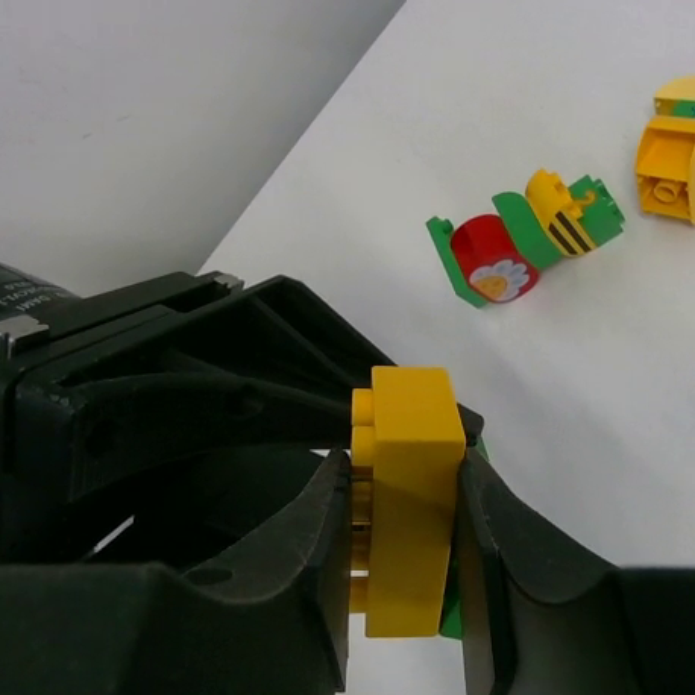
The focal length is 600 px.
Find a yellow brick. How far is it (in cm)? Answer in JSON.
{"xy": [410, 425], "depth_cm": 12.9}
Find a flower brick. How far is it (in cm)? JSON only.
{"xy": [486, 261], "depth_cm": 36.4}
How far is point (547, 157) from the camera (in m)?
0.426
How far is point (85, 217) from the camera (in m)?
0.610
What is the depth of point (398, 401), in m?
0.137
